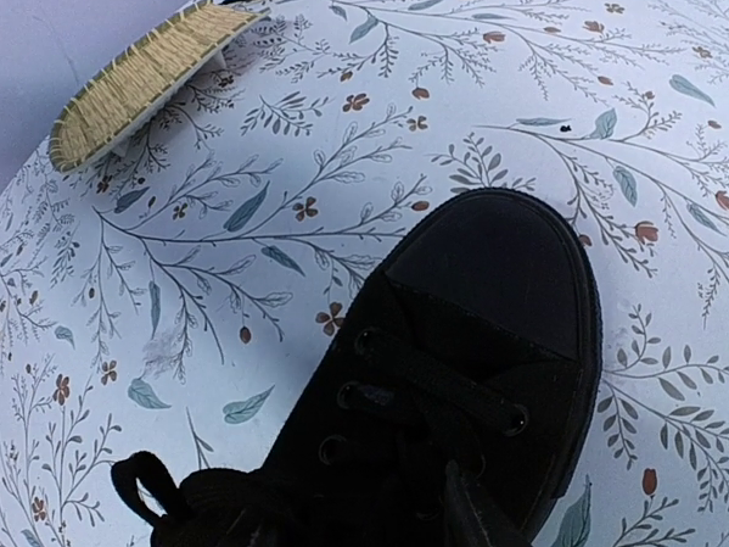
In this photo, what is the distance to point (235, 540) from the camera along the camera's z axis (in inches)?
2.45

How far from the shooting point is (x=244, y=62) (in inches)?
11.77

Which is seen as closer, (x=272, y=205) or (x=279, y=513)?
(x=279, y=513)

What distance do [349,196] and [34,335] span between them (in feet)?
0.79

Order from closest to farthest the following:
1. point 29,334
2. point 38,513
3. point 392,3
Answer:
point 38,513, point 29,334, point 392,3

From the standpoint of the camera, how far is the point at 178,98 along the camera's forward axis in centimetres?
30.3

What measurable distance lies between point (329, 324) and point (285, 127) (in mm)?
135

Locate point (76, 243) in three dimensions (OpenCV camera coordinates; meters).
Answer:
(-0.214, -0.023, 0.256)

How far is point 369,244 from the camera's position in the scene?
7.29 inches

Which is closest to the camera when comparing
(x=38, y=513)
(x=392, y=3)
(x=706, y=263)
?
(x=706, y=263)

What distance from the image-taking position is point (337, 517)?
0.09 meters

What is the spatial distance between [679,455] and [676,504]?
0.73 inches

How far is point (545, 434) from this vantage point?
0.324 feet

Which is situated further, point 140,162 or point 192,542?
point 140,162

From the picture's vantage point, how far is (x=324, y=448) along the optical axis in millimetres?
106

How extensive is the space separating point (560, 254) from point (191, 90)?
0.31m

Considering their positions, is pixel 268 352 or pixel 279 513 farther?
pixel 268 352

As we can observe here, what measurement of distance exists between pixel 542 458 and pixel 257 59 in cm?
32.6

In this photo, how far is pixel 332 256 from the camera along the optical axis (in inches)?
7.37

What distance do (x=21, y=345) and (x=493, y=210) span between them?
1.036 feet

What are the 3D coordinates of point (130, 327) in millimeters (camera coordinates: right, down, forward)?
(-129, 29, 203)

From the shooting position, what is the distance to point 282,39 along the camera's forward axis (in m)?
0.30

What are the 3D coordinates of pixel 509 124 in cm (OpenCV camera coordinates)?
(7.5, -7.7, 19.7)
